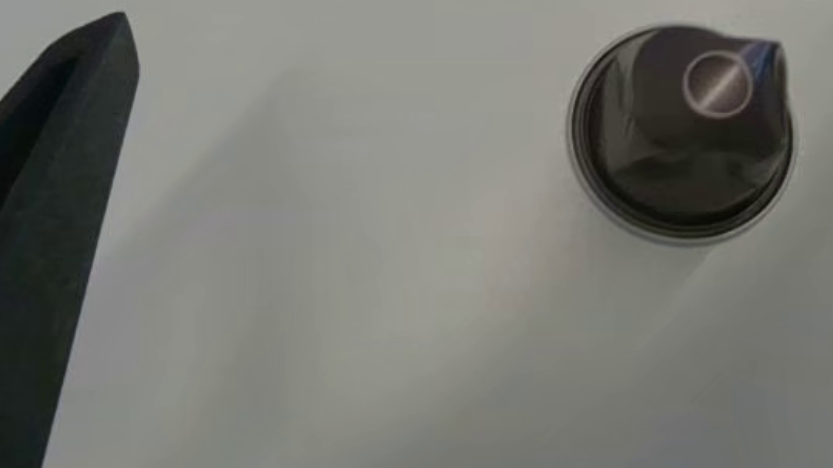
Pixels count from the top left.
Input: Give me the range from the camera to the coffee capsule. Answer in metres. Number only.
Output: 0.141
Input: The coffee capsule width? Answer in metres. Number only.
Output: 0.037
